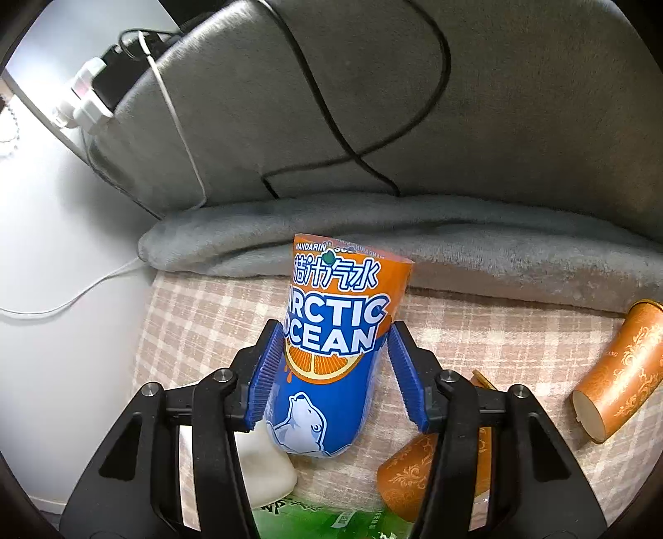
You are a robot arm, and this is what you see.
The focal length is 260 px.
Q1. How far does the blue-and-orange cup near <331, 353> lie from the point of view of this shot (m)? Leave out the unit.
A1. 0.099

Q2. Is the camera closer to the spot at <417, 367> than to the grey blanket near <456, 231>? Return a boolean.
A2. True

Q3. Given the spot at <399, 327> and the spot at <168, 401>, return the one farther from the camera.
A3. spot at <399, 327>

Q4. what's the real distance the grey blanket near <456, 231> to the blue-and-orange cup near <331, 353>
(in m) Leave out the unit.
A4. 0.102

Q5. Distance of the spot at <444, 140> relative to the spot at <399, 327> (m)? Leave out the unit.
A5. 0.093

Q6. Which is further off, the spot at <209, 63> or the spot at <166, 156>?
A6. spot at <166, 156>

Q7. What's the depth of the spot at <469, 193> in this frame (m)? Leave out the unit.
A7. 0.137

